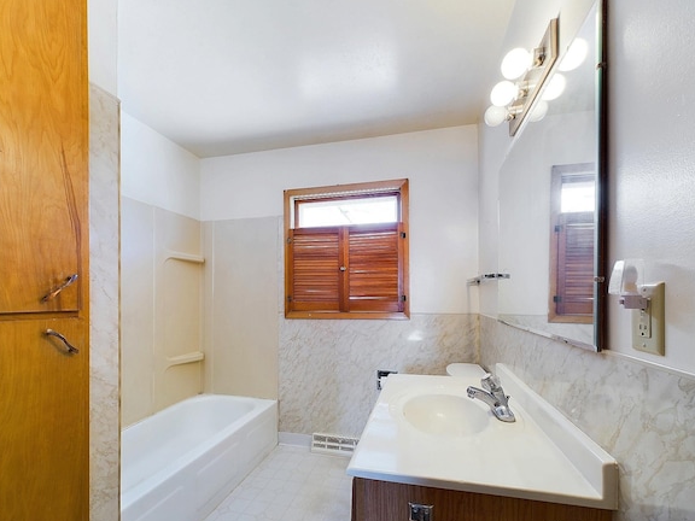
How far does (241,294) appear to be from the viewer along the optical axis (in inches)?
105

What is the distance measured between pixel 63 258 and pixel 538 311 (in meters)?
1.43

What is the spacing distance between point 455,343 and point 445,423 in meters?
1.01

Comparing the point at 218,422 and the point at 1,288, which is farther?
the point at 218,422

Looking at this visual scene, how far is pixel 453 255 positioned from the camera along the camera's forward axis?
7.43 ft

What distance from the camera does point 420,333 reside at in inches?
89.7

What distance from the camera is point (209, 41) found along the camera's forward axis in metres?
1.54

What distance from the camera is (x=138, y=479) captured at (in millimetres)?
1867

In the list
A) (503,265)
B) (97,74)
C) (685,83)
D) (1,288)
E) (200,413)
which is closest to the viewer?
(685,83)

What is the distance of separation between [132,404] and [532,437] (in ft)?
7.70

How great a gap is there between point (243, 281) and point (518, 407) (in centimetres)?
220

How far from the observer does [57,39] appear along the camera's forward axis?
835 mm

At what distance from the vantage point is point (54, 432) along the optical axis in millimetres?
791

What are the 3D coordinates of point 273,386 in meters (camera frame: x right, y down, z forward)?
(-0.61, 1.05, 2.55)

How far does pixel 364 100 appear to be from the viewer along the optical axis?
2.01 meters

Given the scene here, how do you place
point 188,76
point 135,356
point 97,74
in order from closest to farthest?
point 97,74, point 188,76, point 135,356

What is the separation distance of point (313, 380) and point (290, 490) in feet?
2.39

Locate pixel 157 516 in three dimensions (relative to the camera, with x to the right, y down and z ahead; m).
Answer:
(-0.89, 1.21, 1.44)

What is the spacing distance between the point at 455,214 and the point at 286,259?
1.37 meters

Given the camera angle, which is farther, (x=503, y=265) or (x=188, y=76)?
(x=188, y=76)

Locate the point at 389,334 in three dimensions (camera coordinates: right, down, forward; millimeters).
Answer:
(318, 564, 2322)

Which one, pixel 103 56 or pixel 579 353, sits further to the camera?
pixel 103 56

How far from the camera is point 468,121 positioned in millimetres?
2266
